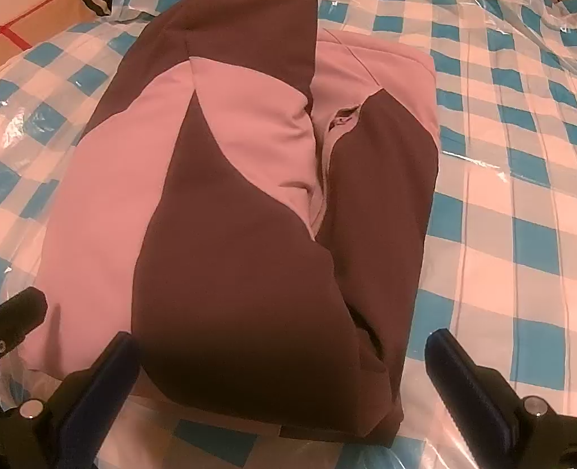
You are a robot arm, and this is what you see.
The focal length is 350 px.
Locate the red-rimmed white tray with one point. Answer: I don't see the red-rimmed white tray anywhere in the frame.
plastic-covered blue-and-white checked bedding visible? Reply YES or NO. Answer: YES
